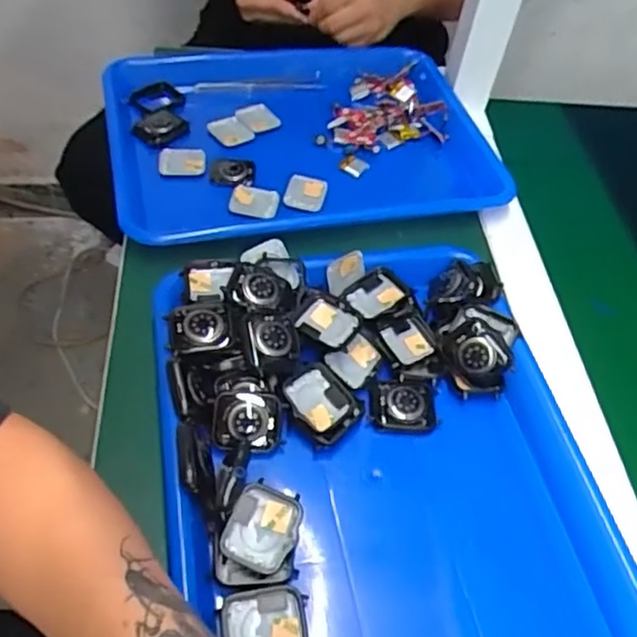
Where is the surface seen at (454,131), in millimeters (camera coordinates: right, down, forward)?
(130, -178, 614)

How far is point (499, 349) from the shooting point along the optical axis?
427 millimetres

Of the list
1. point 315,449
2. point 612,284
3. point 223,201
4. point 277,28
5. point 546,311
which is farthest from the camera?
point 612,284

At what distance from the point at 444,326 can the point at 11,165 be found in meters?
1.237

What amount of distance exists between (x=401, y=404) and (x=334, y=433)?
5.1 cm

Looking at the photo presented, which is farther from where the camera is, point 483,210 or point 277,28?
point 277,28

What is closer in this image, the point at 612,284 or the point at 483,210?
the point at 483,210

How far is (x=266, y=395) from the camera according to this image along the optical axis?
402 millimetres

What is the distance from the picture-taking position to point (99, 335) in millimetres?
1324

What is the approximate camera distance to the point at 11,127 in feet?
4.404

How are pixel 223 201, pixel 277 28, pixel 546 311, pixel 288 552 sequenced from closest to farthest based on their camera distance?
pixel 288 552
pixel 223 201
pixel 546 311
pixel 277 28

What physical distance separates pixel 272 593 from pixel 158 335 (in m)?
0.172

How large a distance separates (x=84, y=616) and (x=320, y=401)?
18.7 cm

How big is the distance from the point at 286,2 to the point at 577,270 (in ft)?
1.783

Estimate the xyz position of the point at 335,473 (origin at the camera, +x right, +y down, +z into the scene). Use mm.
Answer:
(11, 97, 403)

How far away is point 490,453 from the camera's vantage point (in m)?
0.422

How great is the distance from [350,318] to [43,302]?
102.7 cm

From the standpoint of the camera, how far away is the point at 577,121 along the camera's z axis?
28.22 inches

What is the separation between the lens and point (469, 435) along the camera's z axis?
42.7 centimetres

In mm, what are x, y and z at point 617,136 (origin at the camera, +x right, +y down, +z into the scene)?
(344, -210, 741)

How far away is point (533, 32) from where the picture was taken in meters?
1.228

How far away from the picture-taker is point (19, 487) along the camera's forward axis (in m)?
0.317

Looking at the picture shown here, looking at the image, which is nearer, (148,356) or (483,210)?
(483,210)
